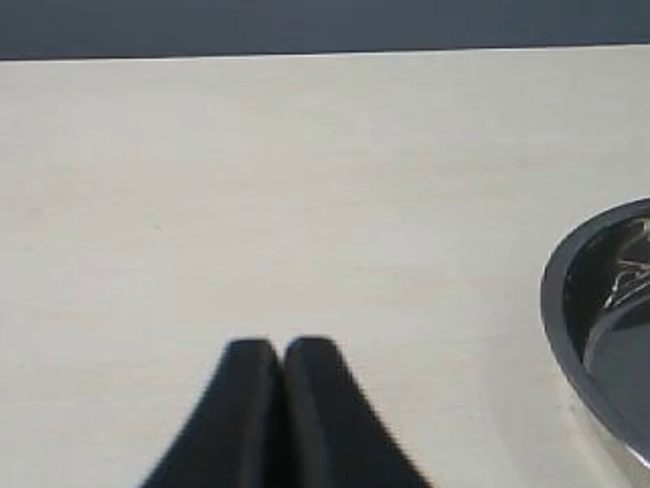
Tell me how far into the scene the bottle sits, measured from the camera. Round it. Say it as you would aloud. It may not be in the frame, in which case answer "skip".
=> skip
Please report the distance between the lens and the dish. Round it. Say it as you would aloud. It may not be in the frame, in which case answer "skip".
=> Forty-seven centimetres
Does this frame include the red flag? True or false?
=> False
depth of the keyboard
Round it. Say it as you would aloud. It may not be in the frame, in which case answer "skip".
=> skip
